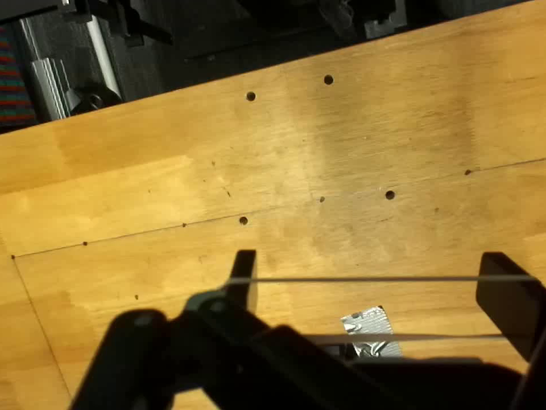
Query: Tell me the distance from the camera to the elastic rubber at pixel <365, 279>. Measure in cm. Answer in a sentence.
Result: The distance from the camera to the elastic rubber at pixel <365, 279> is 44.7 cm.
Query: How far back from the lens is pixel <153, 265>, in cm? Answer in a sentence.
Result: Pixel <153, 265> sits 49.1 cm from the camera.
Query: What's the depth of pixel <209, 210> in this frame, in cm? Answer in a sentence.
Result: Along the camera's viewing axis, pixel <209, 210> is 46.2 cm out.
